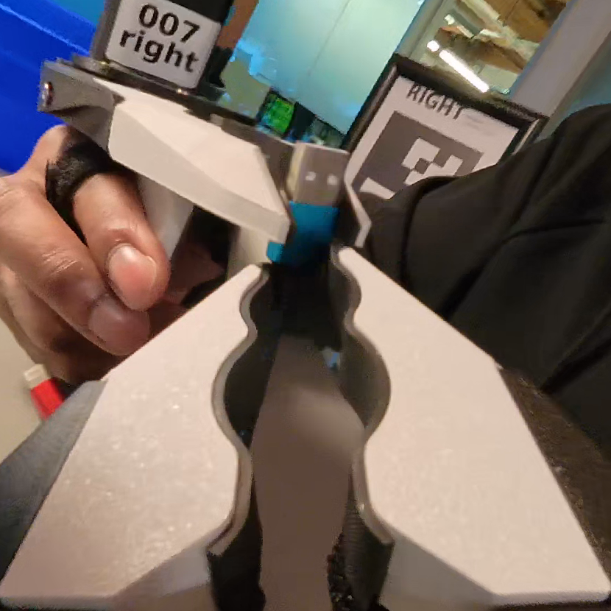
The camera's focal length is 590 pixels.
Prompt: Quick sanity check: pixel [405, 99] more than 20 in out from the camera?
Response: yes

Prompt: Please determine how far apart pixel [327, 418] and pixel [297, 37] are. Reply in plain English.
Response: The real-world distance between pixel [327, 418] and pixel [297, 37] is approximately 164.5 in.

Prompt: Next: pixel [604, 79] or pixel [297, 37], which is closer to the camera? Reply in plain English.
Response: Measured from the camera, the closer of pixel [604, 79] and pixel [297, 37] is pixel [604, 79].

